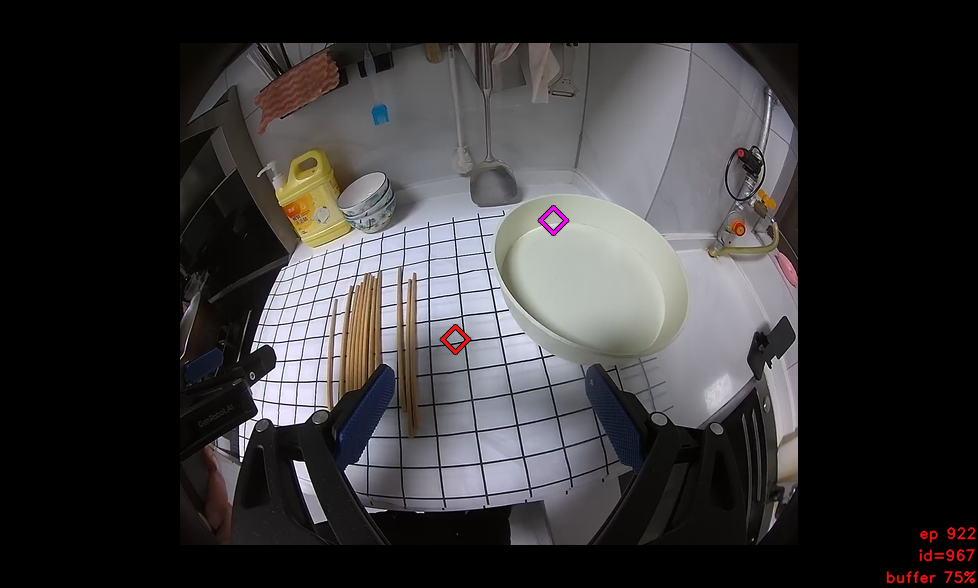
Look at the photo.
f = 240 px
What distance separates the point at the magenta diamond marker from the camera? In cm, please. 38.7 cm.
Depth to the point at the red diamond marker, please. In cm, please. 30.9 cm.
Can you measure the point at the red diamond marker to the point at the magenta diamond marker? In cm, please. 26.1 cm.
